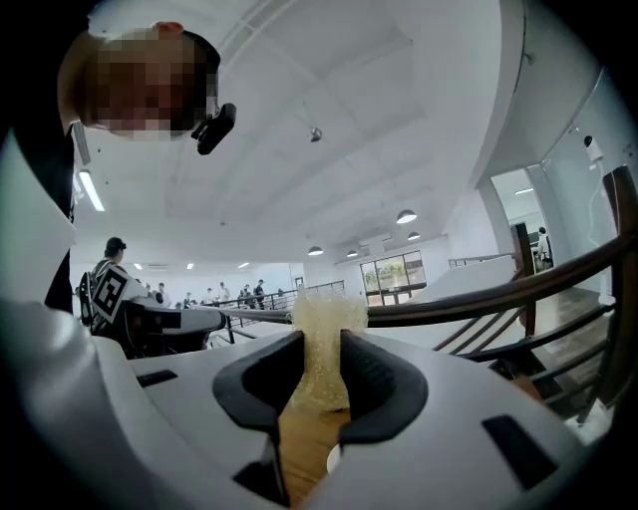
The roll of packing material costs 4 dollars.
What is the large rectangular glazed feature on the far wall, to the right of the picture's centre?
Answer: A window
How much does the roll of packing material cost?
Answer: It costs 4 dollars.
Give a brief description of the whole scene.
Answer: A fisheye view looks out from a gripper into a bright, white-walled interior with a high ceiling and hanging lamps. A person with a blurred face leans in at the upper left, and more people stand in the background. A dark curved railing runs across the right side.
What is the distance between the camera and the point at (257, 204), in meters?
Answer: 3.91 m
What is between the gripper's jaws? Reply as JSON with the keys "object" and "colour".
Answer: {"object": "crinkled, translucent bubble-wrap-like material", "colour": "pale yellow"}
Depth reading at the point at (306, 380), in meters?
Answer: 0.10 m
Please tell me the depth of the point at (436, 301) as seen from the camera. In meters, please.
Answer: 0.43 m
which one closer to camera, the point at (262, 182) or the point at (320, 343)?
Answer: the point at (320, 343)
